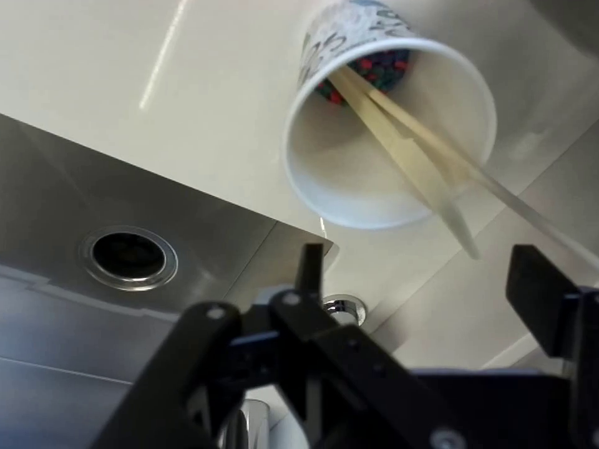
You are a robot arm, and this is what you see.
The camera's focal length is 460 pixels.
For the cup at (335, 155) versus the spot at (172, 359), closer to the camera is the spot at (172, 359).
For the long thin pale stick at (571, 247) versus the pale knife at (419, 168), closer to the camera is the pale knife.
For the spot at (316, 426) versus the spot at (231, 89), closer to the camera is the spot at (316, 426).
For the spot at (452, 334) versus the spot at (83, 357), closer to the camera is the spot at (452, 334).
